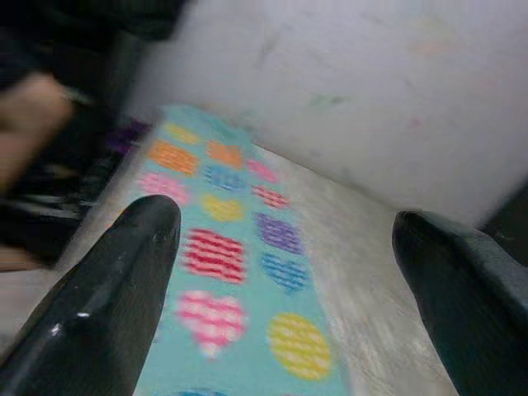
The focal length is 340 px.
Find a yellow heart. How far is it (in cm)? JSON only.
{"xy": [224, 210], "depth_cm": 84.8}
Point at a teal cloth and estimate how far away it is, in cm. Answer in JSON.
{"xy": [246, 367], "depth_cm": 52.3}
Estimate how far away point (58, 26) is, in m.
0.819
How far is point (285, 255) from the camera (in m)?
0.825
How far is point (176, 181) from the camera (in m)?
0.839
